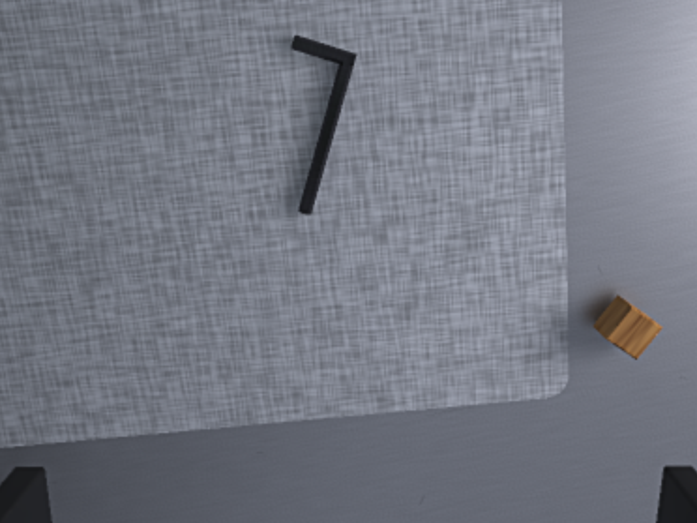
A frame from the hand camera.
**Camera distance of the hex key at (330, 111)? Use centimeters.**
36 centimeters.

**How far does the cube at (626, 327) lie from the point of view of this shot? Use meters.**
0.37 meters.

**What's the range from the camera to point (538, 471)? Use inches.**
16 inches.

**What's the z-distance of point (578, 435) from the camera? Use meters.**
0.41 meters.

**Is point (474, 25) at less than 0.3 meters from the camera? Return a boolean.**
False

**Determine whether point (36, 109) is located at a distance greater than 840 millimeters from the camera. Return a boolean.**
False

